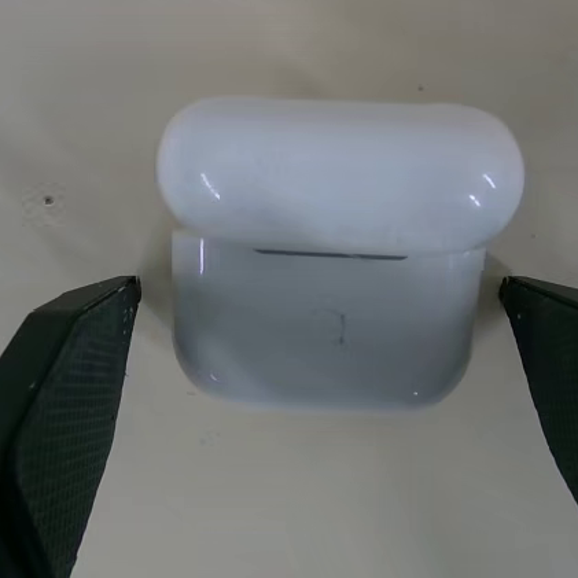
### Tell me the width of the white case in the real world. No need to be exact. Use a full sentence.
The white case measures 0.05 m across.

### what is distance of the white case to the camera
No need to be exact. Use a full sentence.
The image puts the white case at a depth of 0.08 m.

